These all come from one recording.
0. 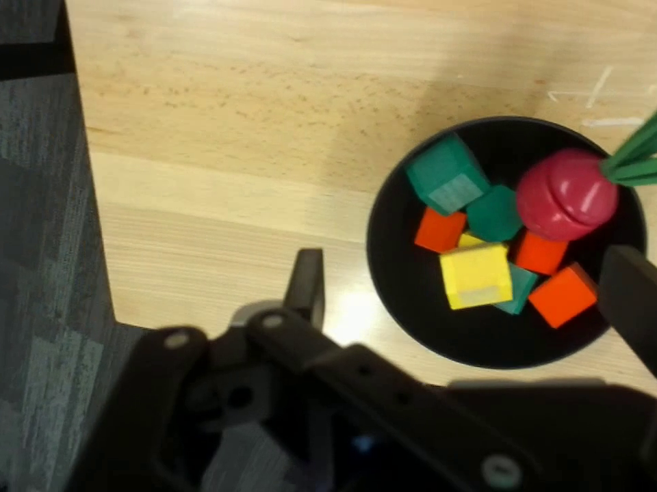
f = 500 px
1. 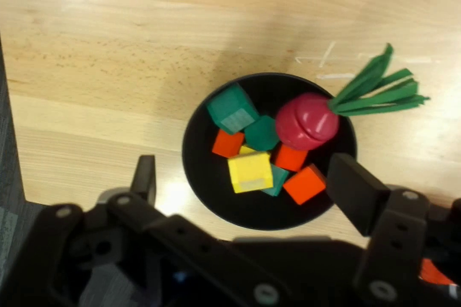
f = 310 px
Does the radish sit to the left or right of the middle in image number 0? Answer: right
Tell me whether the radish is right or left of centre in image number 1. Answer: right
